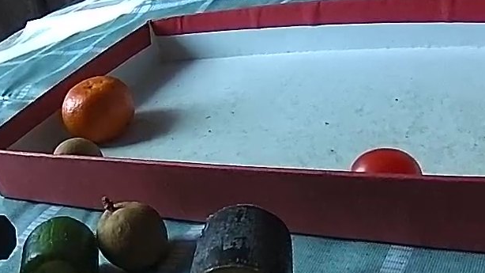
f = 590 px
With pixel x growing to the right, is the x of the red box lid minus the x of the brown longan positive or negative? Positive
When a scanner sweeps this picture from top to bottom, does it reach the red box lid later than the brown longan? No
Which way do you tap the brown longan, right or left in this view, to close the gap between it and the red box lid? Right
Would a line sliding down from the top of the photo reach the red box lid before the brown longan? Yes
